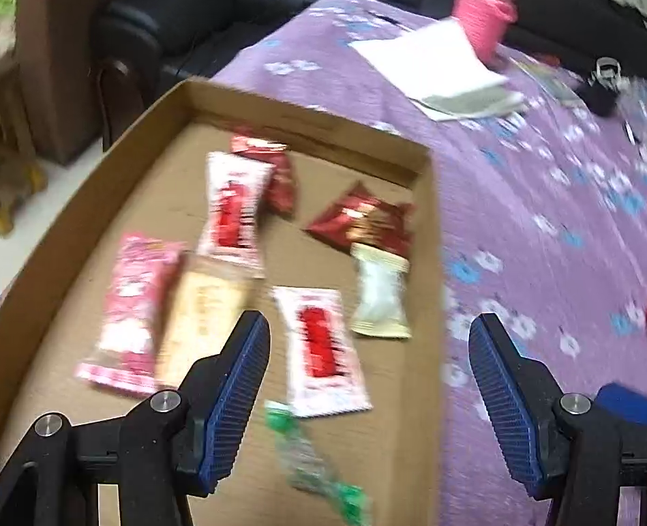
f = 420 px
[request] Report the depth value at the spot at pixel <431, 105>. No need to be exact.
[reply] About 42 cm from the camera.
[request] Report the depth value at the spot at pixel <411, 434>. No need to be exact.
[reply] About 19 cm from the camera.
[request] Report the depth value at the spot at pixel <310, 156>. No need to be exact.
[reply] About 32 cm from the camera.
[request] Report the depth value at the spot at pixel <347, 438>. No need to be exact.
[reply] About 20 cm from the camera.
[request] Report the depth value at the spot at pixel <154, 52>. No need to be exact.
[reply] About 105 cm from the camera.
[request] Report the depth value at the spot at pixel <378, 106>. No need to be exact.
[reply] About 40 cm from the camera.
